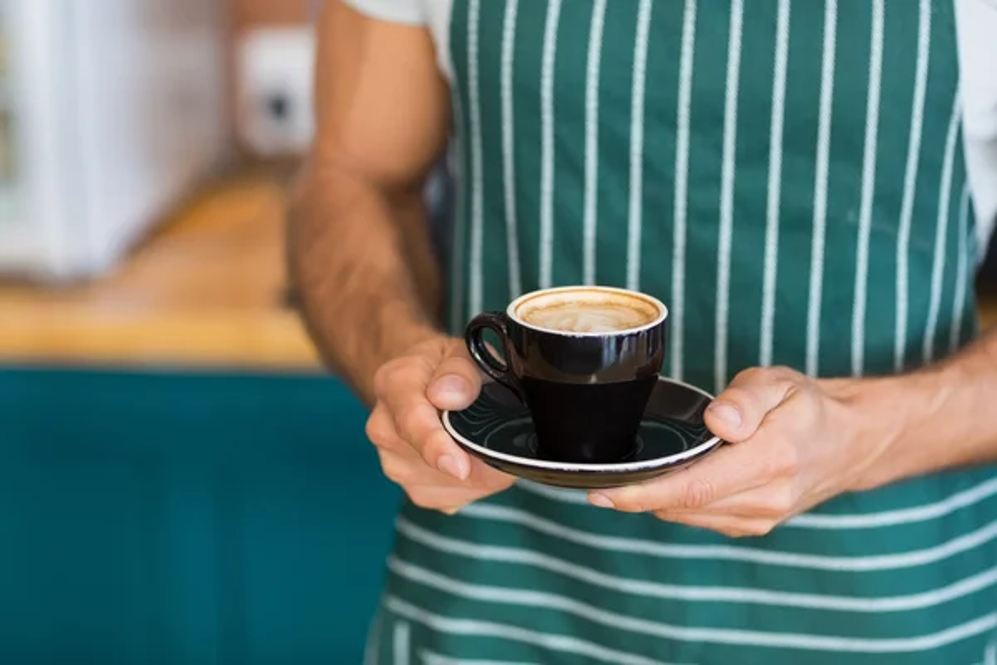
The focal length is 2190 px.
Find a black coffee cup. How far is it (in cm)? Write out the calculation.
Location: (579, 366)
Edges: (484, 313), (642, 414)
Apparent span = √((642 − 484)² + (414 − 313)²) = 188 px
Physical span ≈ 10.1 cm
Depth = focal length × physical span / apparent span = 2190 × 10.1 / 188 = 117.7 cm
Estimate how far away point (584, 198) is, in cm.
137.4
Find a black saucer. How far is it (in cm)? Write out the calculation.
Location: (524, 458)
Edges: (454, 438), (717, 438)
Apparent span = 717 − 454 = 263 px
Physical span ≈ 14.2 cm
Depth = focal length × physical span / apparent span = 2190 × 14.2 / 263 = 118.2 cm
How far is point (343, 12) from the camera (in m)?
1.48
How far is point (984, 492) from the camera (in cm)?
141.3
